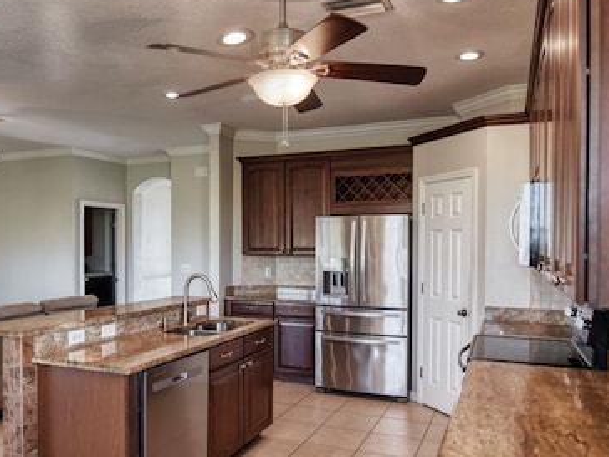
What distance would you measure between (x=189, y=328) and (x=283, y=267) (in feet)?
8.77

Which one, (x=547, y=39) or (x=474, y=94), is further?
(x=474, y=94)

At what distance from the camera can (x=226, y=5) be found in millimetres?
2912

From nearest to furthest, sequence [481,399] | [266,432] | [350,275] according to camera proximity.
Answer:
[481,399] → [266,432] → [350,275]

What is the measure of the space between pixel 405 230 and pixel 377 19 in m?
2.27

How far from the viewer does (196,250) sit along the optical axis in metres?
6.68

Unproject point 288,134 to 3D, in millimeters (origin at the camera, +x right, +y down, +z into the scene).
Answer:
(-194, -1069, 6136)

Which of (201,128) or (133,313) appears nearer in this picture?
(133,313)

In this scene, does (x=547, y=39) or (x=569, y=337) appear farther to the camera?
(x=569, y=337)

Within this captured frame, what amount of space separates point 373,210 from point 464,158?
119 centimetres

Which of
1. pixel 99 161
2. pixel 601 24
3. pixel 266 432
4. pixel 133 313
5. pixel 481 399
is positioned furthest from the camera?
pixel 99 161

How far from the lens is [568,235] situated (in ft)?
4.67

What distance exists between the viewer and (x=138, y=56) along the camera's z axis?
367cm

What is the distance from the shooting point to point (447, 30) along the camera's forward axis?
10.9ft

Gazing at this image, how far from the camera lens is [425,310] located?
493cm

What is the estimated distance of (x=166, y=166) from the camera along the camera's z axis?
8.04 m

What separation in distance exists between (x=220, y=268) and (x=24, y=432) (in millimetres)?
3287

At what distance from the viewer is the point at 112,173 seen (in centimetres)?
796

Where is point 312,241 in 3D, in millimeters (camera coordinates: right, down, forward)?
(72, 151, 5745)

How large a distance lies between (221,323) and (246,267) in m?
2.37

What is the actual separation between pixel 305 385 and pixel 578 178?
470cm

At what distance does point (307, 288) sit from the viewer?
19.5 feet

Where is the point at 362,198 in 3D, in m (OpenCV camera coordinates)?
(0.59, -0.31, 5.57)
